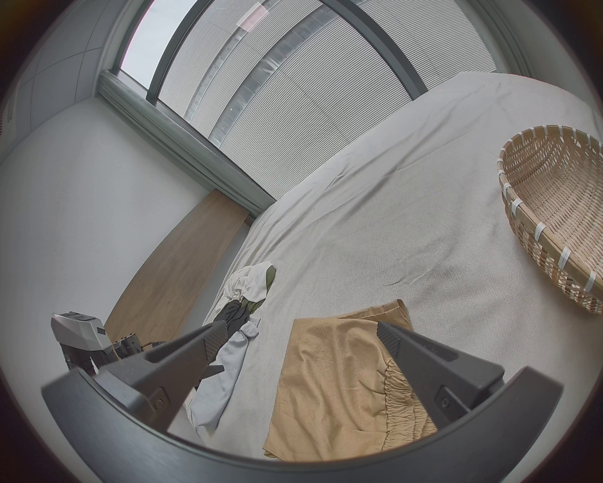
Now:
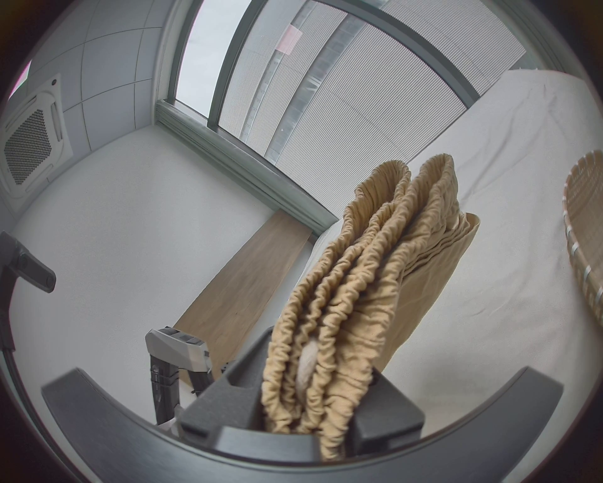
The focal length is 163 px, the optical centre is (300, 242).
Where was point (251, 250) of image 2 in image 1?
[183, 233]
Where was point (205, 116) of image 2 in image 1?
[146, 88]
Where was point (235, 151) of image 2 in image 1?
[172, 126]
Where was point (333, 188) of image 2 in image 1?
[272, 170]
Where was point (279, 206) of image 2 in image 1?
[214, 186]
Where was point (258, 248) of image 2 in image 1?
[191, 231]
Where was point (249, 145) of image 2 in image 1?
[191, 123]
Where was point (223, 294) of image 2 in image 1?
[154, 281]
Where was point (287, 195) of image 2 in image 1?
[223, 174]
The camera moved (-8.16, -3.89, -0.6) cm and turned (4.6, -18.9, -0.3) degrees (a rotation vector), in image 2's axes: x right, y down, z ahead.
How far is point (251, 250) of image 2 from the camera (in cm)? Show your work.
In image 1: (183, 233)
Lens distortion: too large to triangulate
Depth by eye ≈ 119.9 cm
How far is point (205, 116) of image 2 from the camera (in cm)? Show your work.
In image 1: (146, 88)
Lens distortion: too large to triangulate
Depth by eye ≈ 135.5 cm
